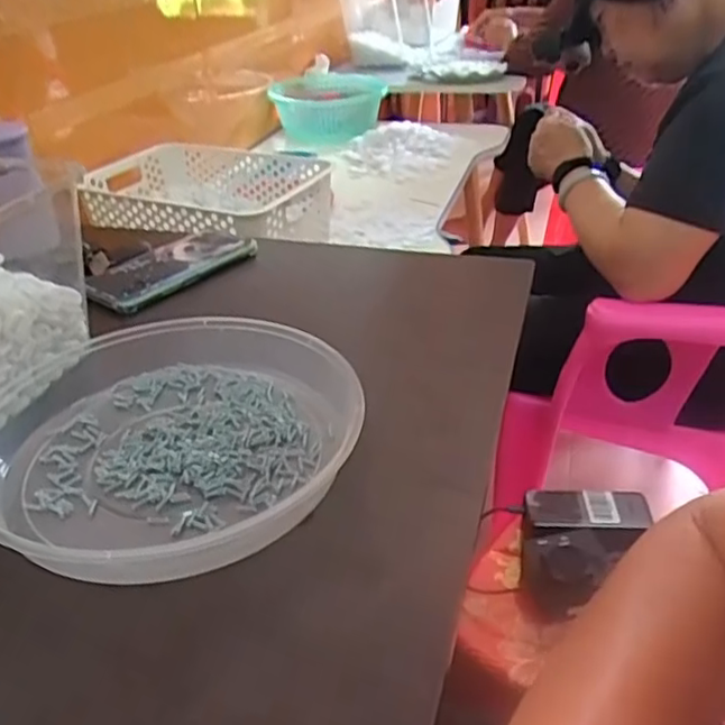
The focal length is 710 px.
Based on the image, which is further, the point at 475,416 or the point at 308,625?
the point at 475,416

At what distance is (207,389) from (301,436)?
0.315 feet

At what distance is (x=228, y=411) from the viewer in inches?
19.31

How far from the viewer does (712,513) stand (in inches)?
12.48

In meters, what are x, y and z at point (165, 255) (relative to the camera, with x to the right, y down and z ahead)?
(-0.197, -0.107, 0.711)

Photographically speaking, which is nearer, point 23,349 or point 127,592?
point 127,592

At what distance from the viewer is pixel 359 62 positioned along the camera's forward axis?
207.7 centimetres

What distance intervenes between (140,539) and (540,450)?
75.1cm

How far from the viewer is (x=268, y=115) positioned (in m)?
1.536

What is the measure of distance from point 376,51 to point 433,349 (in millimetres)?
1644

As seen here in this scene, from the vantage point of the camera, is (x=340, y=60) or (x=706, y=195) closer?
(x=706, y=195)

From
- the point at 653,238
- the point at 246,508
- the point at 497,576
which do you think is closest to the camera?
the point at 246,508

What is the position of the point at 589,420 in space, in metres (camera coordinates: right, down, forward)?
(0.316, 0.080, 0.992)

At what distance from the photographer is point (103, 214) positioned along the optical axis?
3.077 feet

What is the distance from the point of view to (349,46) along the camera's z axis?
2.026m

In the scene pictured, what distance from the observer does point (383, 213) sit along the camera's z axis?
1.102 meters

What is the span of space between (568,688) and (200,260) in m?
0.539

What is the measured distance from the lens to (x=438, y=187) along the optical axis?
124.3 centimetres

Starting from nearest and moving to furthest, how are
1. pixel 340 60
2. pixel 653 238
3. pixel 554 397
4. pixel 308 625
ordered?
pixel 308 625
pixel 653 238
pixel 554 397
pixel 340 60

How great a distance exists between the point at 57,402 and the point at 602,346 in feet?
2.040

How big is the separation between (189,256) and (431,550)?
434mm

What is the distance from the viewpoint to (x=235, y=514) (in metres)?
0.408

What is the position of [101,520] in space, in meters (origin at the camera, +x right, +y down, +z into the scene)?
(-0.151, 0.091, 0.412)
